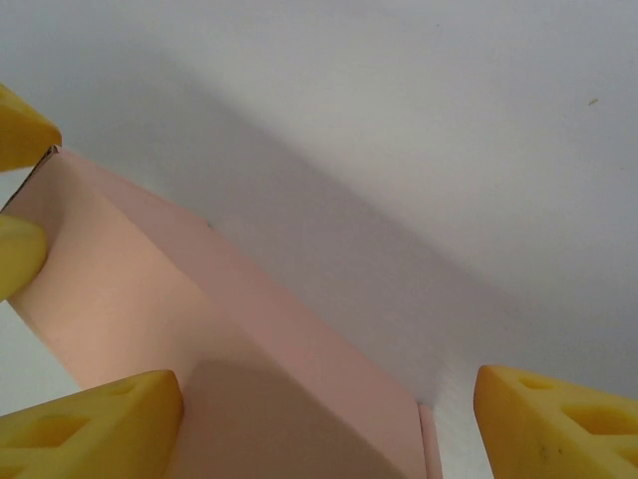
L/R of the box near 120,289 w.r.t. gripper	Left.
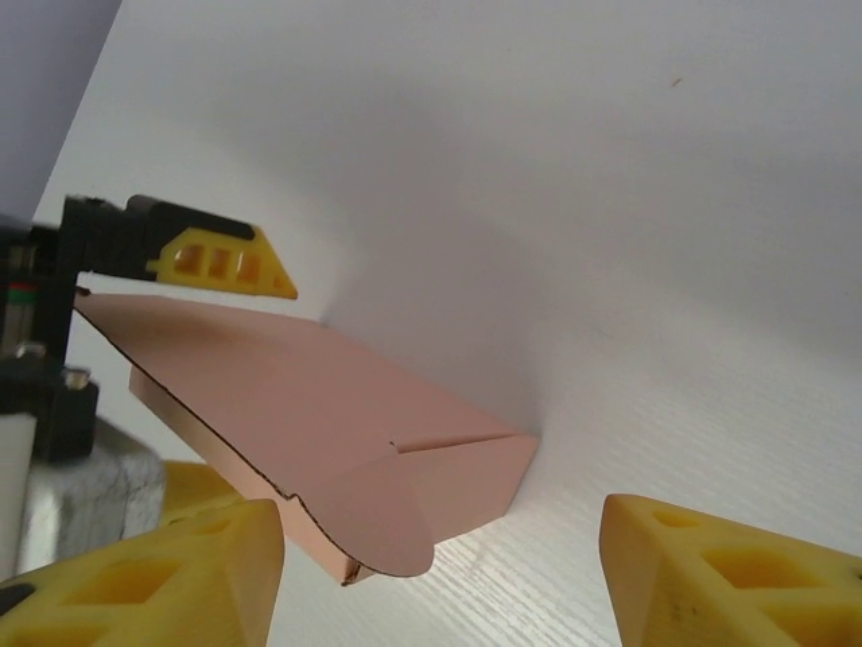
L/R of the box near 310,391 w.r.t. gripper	Left.
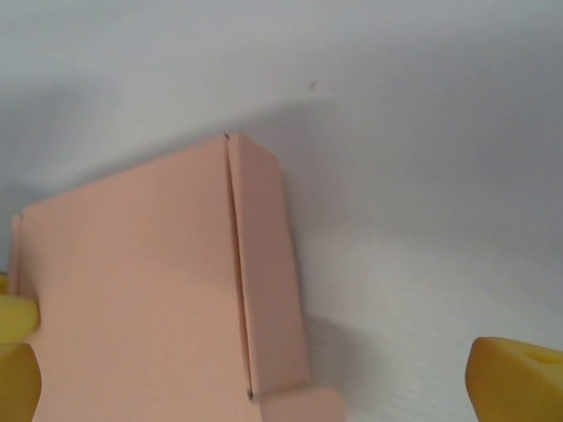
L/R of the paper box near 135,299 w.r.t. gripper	Left.
